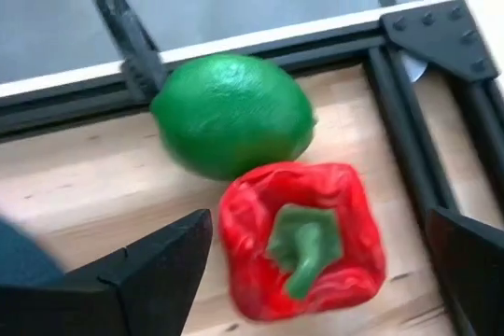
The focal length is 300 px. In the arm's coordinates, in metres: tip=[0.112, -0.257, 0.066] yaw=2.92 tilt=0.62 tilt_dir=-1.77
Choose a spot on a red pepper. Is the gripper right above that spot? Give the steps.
Red pepper: at (302, 238)
Where the gripper would land: (321, 222)
Gap right in the image ≈ -0.008 m
Gap up in the image ≈ -0.006 m
Image right, in the arm's axes = (cos(yaw), sin(yaw)) = (cos(2.92), sin(2.92)) = (-0.976, 0.220)
Image up, in the arm's axes = (-sin(yaw), cos(yaw)) = (-0.220, -0.976)
Move = gap right * image right + gap up * image up = -0.008 * (-0.976, 0.220) + (-0.006) * (-0.220, -0.976) = (0.009, 0.004) m
Goal = tip + move = (0.112, -0.257) + (0.009, 0.004) = (0.121, -0.253) m
Length of the move = sqrt(0.009^2 + 0.004^2) = 0.010 m
Lined up (within 0.02 m)? 0.010 < 0.02, so yes
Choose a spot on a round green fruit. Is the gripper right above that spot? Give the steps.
Round green fruit: at (231, 114)
Where the gripper would land: (321, 222)
Gap right in the image ≈ -0.042 m
Gap up in the image ≈ 0.052 m
Image right, in the arm's axes = (cos(yaw), sin(yaw)) = (cos(2.92), sin(2.92)) = (-0.976, 0.220)
Image up, in the arm's axes = (-sin(yaw), cos(yaw)) = (-0.220, -0.976)
Move = gap right * image right + gap up * image up = -0.042 * (-0.976, 0.220) + 0.052 * (-0.220, -0.976) = (0.030, -0.060) m
Goal = tip + move = (0.112, -0.257) + (0.030, -0.060) = (0.142, -0.317) m
Length of the move = sqrt(0.030^2 + (-0.060)^2) = 0.067 m
Lined up (within 0.02 m)? 0.067 >= 0.02, so no
